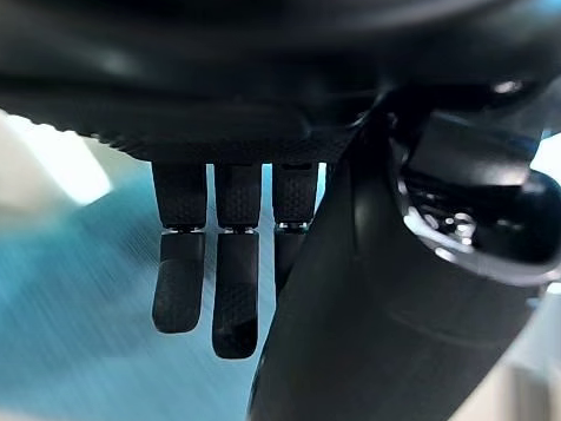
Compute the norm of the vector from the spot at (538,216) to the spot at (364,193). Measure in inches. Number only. 1.2
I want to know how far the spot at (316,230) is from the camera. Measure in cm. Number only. 7.5
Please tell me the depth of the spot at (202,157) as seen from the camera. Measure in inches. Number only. 3.8
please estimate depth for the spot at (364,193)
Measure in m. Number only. 0.065
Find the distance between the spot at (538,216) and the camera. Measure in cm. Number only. 6.2
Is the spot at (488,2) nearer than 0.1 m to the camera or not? yes
